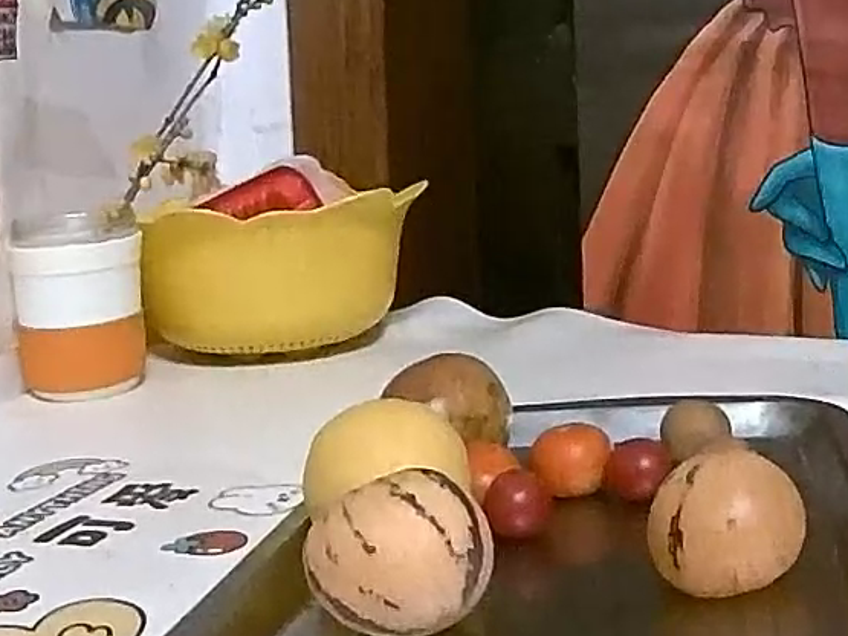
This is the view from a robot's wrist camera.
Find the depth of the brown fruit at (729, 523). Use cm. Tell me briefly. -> Seen from the camera, the brown fruit at (729, 523) lies at a depth of 32.0 cm.
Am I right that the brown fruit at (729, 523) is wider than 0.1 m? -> no
